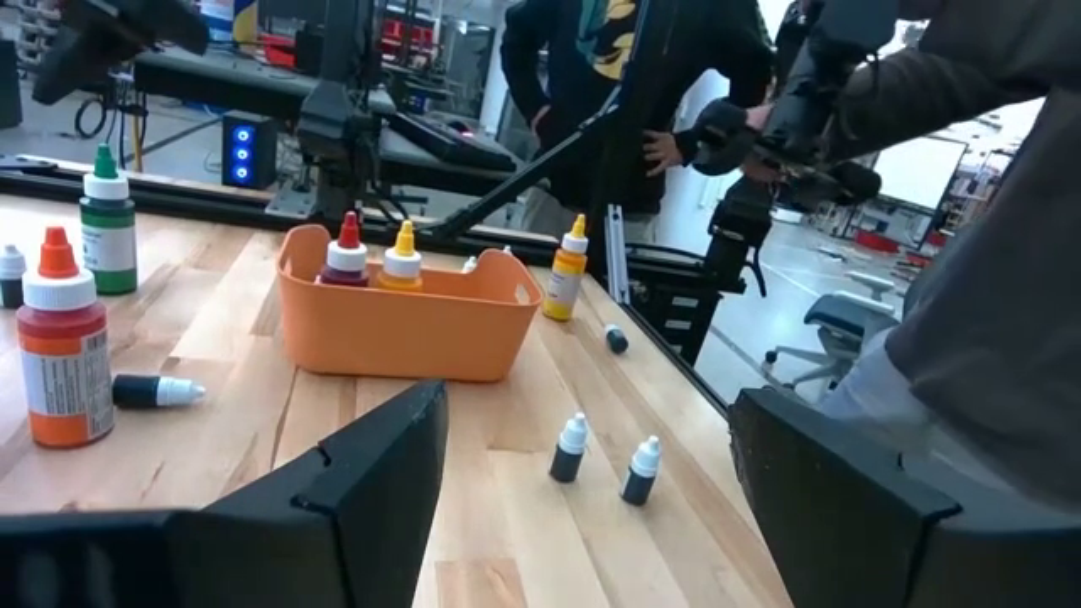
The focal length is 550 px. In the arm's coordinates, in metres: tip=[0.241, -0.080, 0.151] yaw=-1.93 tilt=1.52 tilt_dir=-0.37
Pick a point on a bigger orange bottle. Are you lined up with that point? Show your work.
Bigger orange bottle: at (61, 313)
Spot straight below the gripper: below the picture
Error right in the picture: about -0.244 m
Error up in the picture: about 0.165 m
Picture right, in the arm's axes = (cos(yaw), sin(yaw)) = (cos(-1.93), sin(-1.93)) = (-0.352, -0.936)
Picture up, in the arm's axes = (-sin(yaw), cos(yaw)) = (0.936, -0.352)
Move = error right * picture right + error up * picture up = -0.244 * (-0.352, -0.936) + 0.165 * (0.936, -0.352) = (0.240, 0.170) m
Goal = tip + move = (0.241, -0.080) + (0.240, 0.170) = (0.481, 0.090) m
Length of the move = sqrt(0.240^2 + 0.170^2) = 0.294 m
Lined up (within 0.02 m)? 0.294 >= 0.02, so no
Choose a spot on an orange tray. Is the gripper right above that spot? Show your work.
Orange tray: at (445, 331)
Spot straight below the gripper: below the picture
Error right in the picture: about -0.059 m
Error up in the picture: about 0.298 m
Picture right, in the arm's axes = (cos(yaw), sin(yaw)) = (cos(-1.93), sin(-1.93)) = (-0.352, -0.936)
Picture up, in the arm's axes = (-sin(yaw), cos(yaw)) = (0.936, -0.352)
Move = error right * picture right + error up * picture up = -0.059 * (-0.352, -0.936) + 0.298 * (0.936, -0.352) = (0.300, -0.050) m
Goal = tip + move = (0.241, -0.080) + (0.300, -0.050) = (0.541, -0.130) m
Length of the move = sqrt(0.300^2 + (-0.050)^2) = 0.304 m
Lined up (within 0.02 m)? 0.304 >= 0.02, so no
